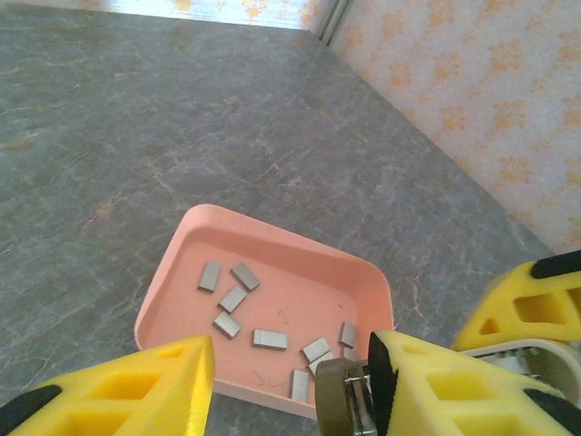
Between pixel column 168, row 111 and pixel column 158, row 43, the one lying at greater depth is pixel column 158, row 43.
The salmon-pink tray located at column 273, row 238 is at a depth of 31 cm.
In the depth comparison of pixel column 351, row 116 and pixel column 228, row 225, the closer one is pixel column 228, row 225.
In this photo, of pixel column 445, row 114 and pixel column 155, row 361, the one closer to the camera is pixel column 155, row 361.
The picture puts pixel column 248, row 317 at a depth of 29 cm.
